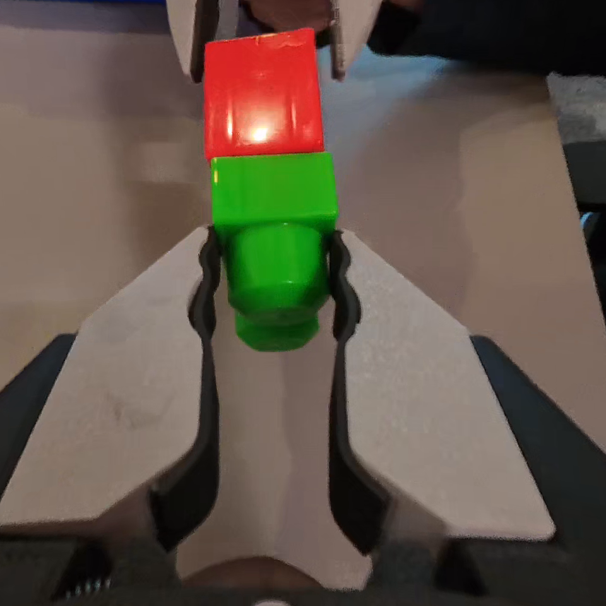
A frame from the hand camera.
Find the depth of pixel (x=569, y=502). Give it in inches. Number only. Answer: 2.7
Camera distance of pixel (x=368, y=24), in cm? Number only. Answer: 14.7
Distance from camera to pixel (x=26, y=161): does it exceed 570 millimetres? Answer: no
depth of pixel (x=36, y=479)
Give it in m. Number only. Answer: 0.068
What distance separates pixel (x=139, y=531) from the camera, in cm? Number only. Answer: 6.6
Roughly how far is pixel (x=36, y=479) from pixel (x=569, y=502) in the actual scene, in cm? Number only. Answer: 7.0
